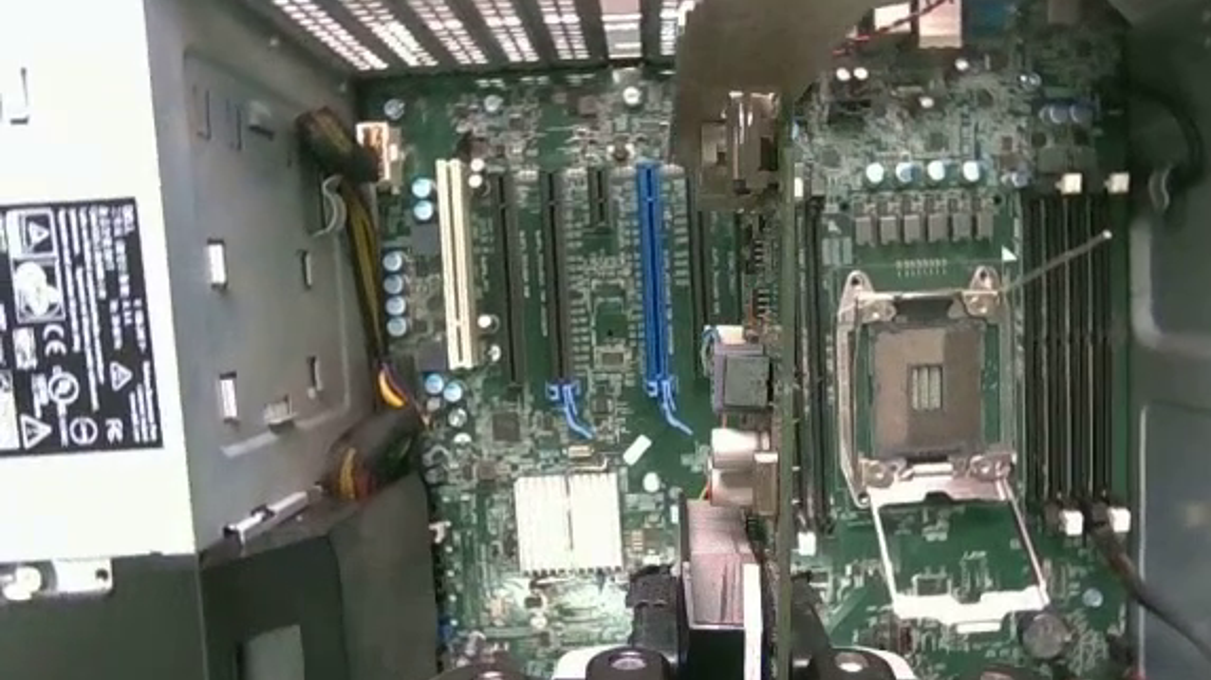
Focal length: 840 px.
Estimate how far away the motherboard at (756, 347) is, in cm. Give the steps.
True size ≈ 31.7 cm
Edge pixels: (394, 351), (1123, 344)
Size in pixels = √((1123 − 394)² + (351 − 344)²) = 729 px
Depth = focal length × true size / size in pixels = 840 × 31.7 / 729 = 36.5 cm
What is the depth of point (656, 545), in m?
0.363
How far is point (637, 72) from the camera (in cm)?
35.1
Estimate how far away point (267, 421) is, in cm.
26.1
